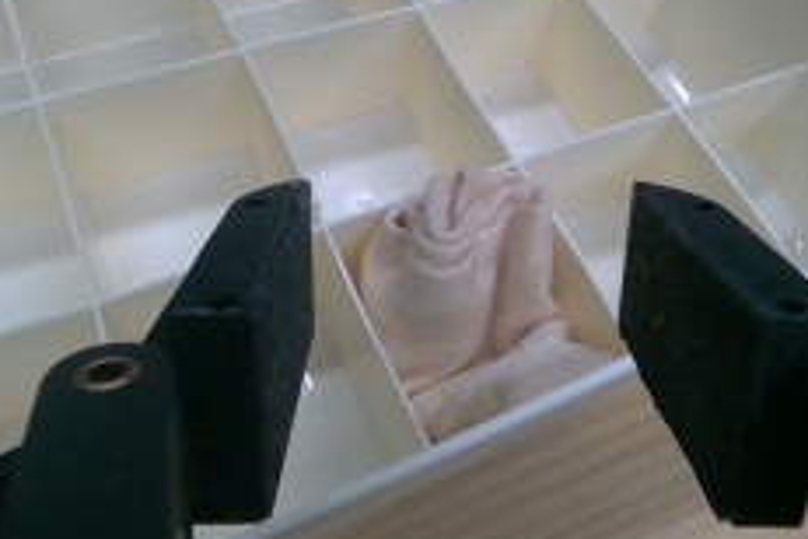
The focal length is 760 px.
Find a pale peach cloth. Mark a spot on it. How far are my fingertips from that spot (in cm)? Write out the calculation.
Where the fingertips would meet: pixel (463, 250), depth: about 11.4 cm
Pale peach cloth: pixel (456, 257), depth: about 18.2 cm
Forward = object depth - fingertip depth = 18.2 - 11.4 = 6.8 cm
Right of the fingertips: about 0.4 cm
Down from the fingertips: about 0.6 cm
Straight-line distance = sqrt(forward^2 + right^2 + down^2) = sqrt(6.8^2 + 0.4^2 + 0.6^2) = 6.8 cm
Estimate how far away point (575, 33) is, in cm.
26.3
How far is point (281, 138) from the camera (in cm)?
21.3
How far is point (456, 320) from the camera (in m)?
0.187
